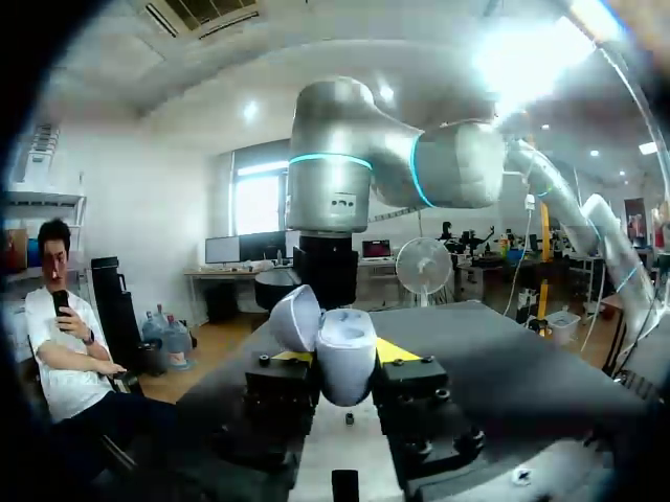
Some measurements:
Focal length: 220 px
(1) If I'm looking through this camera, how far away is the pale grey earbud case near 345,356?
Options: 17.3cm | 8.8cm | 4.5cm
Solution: 8.8cm
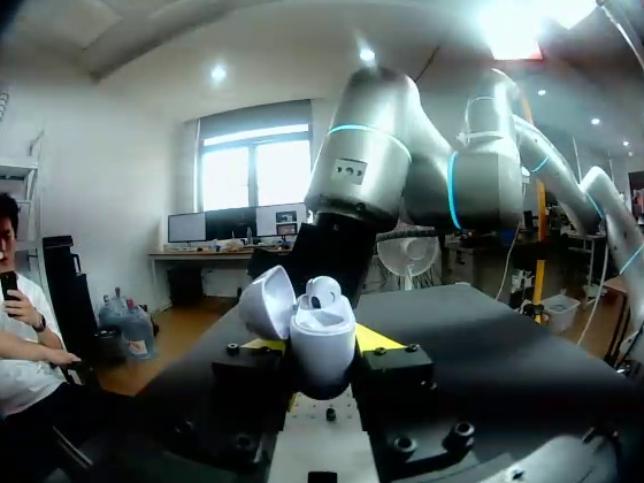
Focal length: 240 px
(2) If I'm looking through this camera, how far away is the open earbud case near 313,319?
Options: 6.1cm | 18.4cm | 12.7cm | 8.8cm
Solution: 8.8cm
